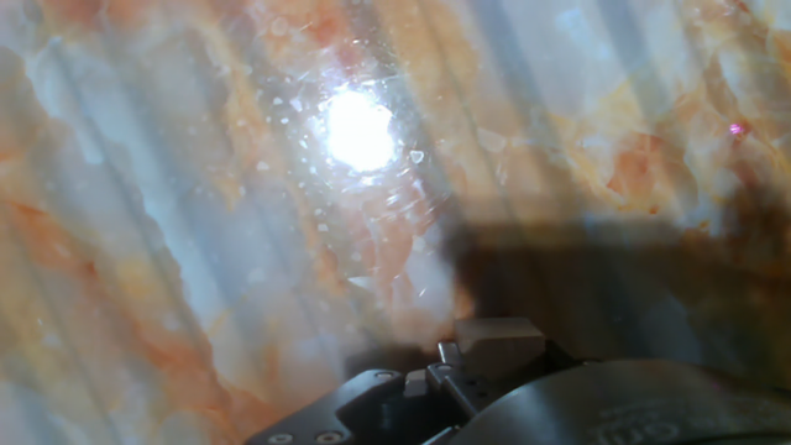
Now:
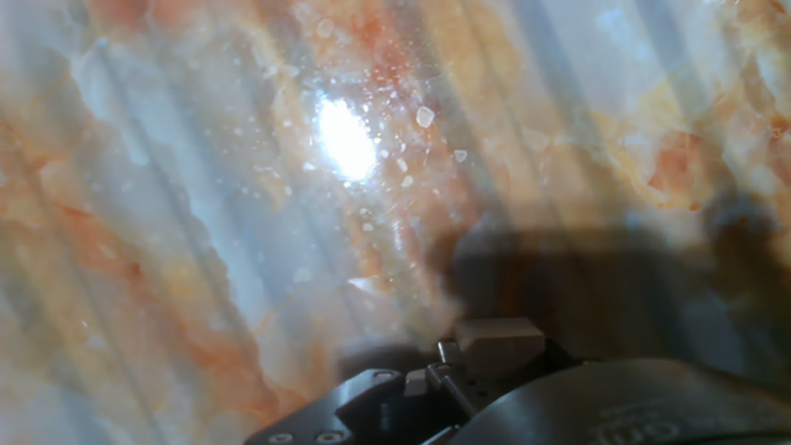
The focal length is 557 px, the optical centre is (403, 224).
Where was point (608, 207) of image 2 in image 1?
[566, 209]
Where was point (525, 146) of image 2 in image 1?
[482, 147]
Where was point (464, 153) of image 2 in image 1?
[420, 154]
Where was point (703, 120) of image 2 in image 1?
[665, 121]
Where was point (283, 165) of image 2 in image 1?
[237, 164]
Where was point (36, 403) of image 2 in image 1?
out of view
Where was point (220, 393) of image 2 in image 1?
[174, 393]
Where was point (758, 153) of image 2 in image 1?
[720, 156]
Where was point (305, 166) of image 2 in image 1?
[260, 166]
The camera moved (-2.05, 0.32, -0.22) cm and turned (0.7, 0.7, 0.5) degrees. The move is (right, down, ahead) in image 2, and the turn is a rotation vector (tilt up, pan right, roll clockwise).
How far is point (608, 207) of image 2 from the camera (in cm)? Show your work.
Match in image 1: (566, 209)
Lens distortion: small
Corrected for the turn = (566, 209) rotated by (-0.7, -0.7, -0.5) degrees = (558, 214)
Disparity in x = 558 - 608 = -50 px
Pixels from centre = 558 - 403 = 155 px
Depth = (focal length · move right - pixels from centre · move ahead) / disparity = (557 · (-2.05) - 155 · (-0.22)) / (-50) = (-1141.85 - (-34.1)) / (-50) = -1107.75 / (-50) = 22.2 cm
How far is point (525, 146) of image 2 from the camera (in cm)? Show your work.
Match in image 1: (482, 147)
Lens distortion: small
Corrected for the turn = (482, 147) rotated by (-0.7, -0.7, -0.5) degrees = (474, 153)
Disparity in x = 474 - 525 = -51 px
Pixels from centre = 474 - 403 = 71 px
Depth = (focal length · move right - pixels from centre · move ahead) / disparity = (557 · (-2.05) - 71 · (-0.22)) / (-51) = (-1141.85 - (-15.62)) / (-51) = -1126.23 / (-51) = 22.1 cm
